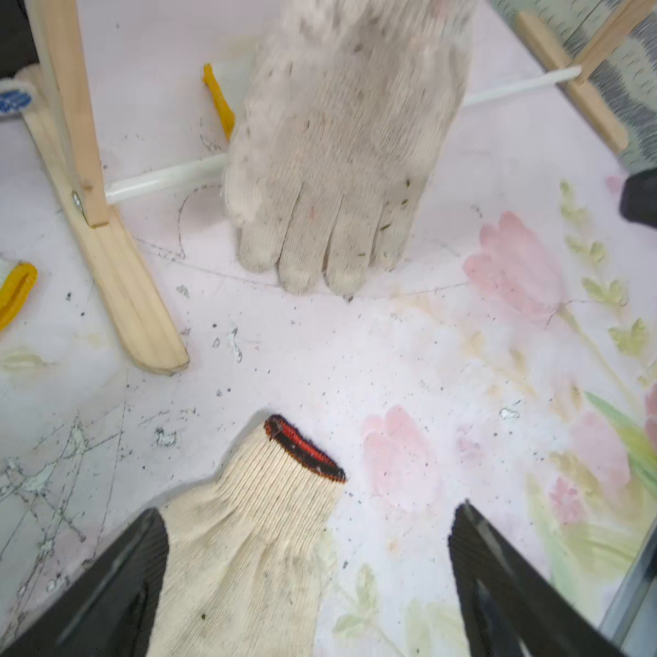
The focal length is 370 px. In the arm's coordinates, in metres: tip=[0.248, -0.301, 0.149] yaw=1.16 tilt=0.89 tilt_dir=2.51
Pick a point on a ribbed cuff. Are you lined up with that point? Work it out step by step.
Ribbed cuff: pixel (292, 471)
Where the gripper would land if it went straight down: (248, 503)
Offset right in the picture ≈ 0.026 m
Offset up in the picture ≈ 0.017 m
Picture right, in the arm's axes = (cos(yaw), sin(yaw)) = (cos(1.16), sin(1.16)) = (0.399, 0.917)
Picture up, in the arm's axes = (-sin(yaw), cos(yaw)) = (-0.917, 0.399)
Move = offset right × picture right + offset up × picture up = 0.026 × (0.399, 0.917) + 0.017 × (-0.917, 0.399) = (-0.005, 0.031) m
New position = tip + move = (0.248, -0.301) + (-0.005, 0.031) = (0.243, -0.270) m
Distance to move = √((-0.005)² + 0.031²) = 0.031 m
Lined up (within 0.02 m)? 0.031 ≥ 0.02, so no
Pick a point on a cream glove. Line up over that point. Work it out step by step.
Cream glove: pixel (246, 545)
Where the gripper would land if it went straight down: (248, 503)
Offset right in the picture ≈ 0.000 m
Offset up in the picture ≈ -0.021 m
Picture right, in the arm's axes = (cos(yaw), sin(yaw)) = (cos(1.16), sin(1.16)) = (0.399, 0.917)
Picture up, in the arm's axes = (-sin(yaw), cos(yaw)) = (-0.917, 0.399)
Move = offset right × picture right + offset up × picture up = 0.000 × (0.399, 0.917) + (-0.021) × (-0.917, 0.399) = (0.019, -0.008) m
New position = tip + move = (0.248, -0.301) + (0.019, -0.008) = (0.267, -0.309) m
Distance to move = √(0.019² + (-0.008)²) = 0.021 m
Already lined up (within 0.02 m)? 0.021 ≥ 0.02, so no
